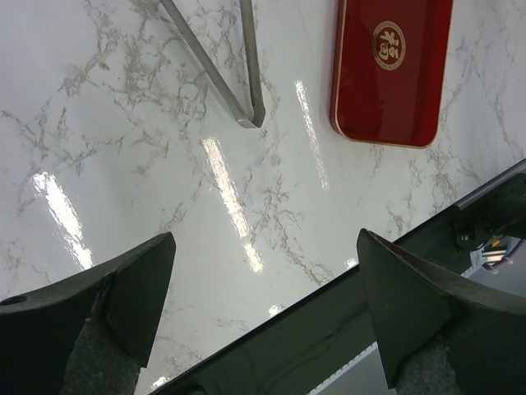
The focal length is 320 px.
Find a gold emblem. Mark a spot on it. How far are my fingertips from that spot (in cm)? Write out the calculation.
Where the fingertips would meet: at (264, 238), depth ≈ 14.9 cm
Gold emblem: at (388, 36), depth ≈ 38.4 cm
Ahead = object depth - fingertip depth = 38.4 - 14.9 = 23.5 cm
Right of the fingertips ≈ 14.7 cm
Down from the fingertips ≈ -21.3 cm
Distance = sqrt(ahead^2 + right^2 + down^2) = sqrt(23.5^2 + 14.7^2 + (-21.3)^2) = 35.0 cm
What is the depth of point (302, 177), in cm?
36.1
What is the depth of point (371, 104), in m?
0.387
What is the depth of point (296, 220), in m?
0.366
